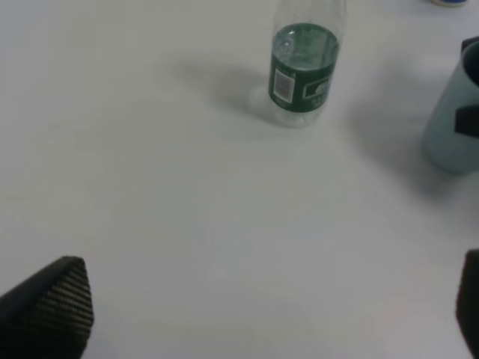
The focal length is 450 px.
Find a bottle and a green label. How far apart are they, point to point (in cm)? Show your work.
Bottle: pixel (308, 25), depth ≈ 32.5 cm
Green label: pixel (304, 48), depth ≈ 33.1 cm
Gap across the image ≈ 1.4 cm
Depth gap = 33.1 − 32.5 = 0.6 cm
Straight-line distance = √(gap across the image² + depth gap²) = √(1.4² + 0.6²) = 1.5 cm
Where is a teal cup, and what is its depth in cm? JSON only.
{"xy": [451, 134], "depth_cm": 35.2}
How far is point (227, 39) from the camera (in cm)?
47.1
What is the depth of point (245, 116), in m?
0.409
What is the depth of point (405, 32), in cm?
48.8
